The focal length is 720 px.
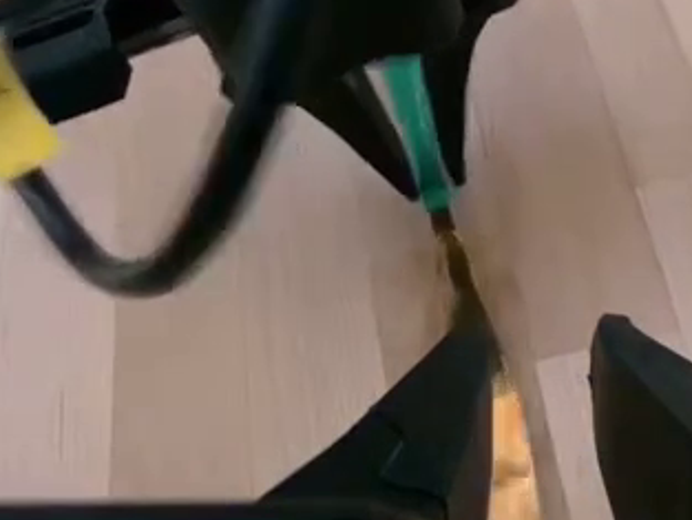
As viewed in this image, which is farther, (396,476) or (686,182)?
(686,182)

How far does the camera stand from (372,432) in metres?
0.071

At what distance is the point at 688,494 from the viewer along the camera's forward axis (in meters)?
0.065

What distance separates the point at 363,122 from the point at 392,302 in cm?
6.3

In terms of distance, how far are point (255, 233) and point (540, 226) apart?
4.03 inches

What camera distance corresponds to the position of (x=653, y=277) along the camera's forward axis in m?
0.217

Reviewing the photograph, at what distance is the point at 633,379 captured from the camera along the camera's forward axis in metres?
0.079

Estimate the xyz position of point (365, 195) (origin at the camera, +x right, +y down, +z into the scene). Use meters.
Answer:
(0.008, -0.023, 0.262)

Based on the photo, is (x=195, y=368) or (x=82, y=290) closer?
(x=195, y=368)

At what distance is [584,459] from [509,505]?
26 mm

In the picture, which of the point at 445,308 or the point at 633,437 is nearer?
the point at 633,437

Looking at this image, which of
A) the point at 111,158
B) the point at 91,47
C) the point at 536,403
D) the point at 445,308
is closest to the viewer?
the point at 91,47

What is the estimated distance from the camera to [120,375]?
261 mm

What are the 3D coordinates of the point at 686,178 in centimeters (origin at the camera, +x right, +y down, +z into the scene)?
(11.5, -2.8, 22.7)

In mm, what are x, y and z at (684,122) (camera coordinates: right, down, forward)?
(118, -48, 235)

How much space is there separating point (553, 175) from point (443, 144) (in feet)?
0.154

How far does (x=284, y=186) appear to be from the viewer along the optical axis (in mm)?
273

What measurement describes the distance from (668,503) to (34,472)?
0.762 feet

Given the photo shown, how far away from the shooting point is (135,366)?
0.856ft

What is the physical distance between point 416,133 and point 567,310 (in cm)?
7.4

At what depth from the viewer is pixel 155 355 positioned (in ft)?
0.854

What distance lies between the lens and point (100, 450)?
0.827 ft

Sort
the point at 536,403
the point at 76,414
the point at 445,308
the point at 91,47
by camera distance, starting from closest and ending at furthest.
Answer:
the point at 91,47
the point at 536,403
the point at 445,308
the point at 76,414
